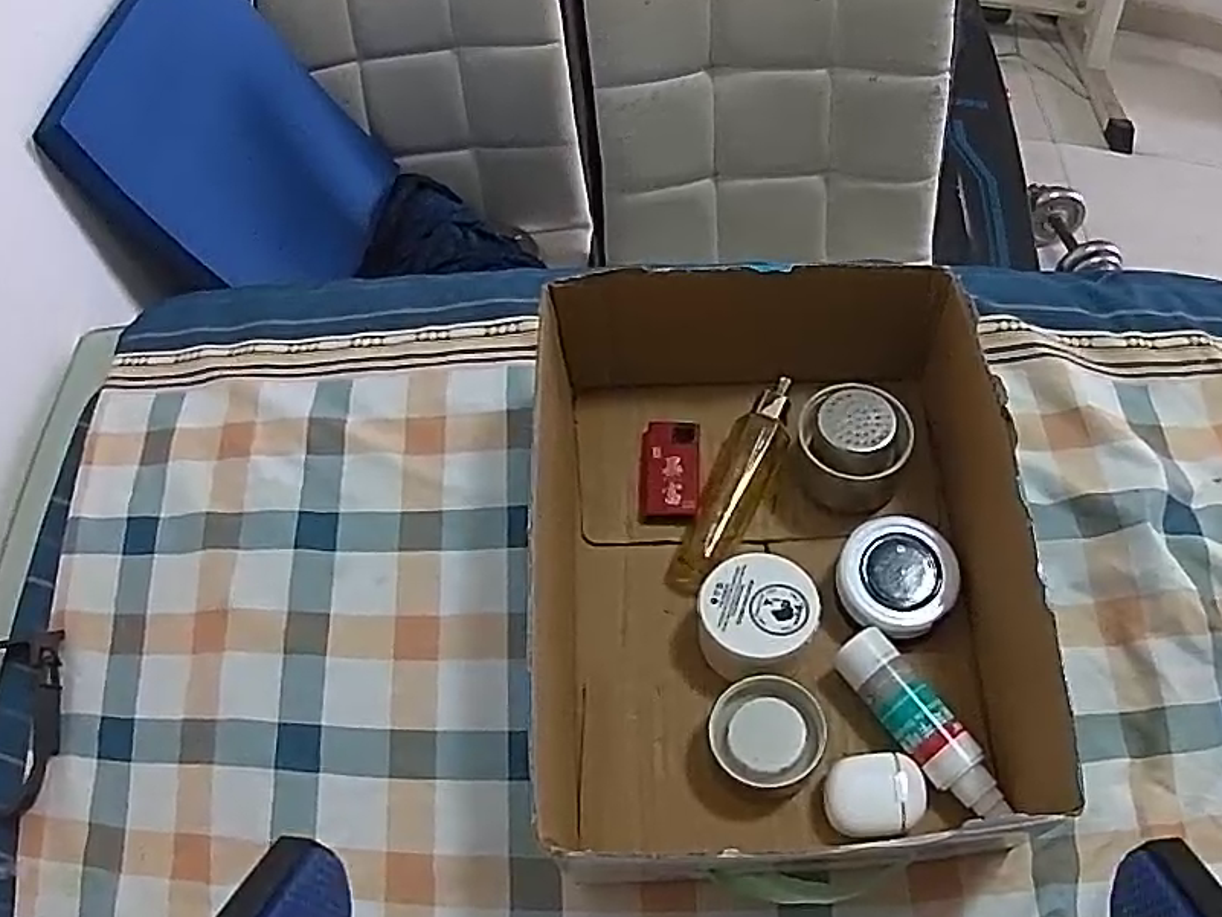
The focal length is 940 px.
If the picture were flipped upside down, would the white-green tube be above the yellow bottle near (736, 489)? Yes.
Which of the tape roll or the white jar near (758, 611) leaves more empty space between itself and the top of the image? The white jar.
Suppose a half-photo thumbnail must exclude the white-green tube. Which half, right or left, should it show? Left.
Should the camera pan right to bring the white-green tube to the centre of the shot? Yes.
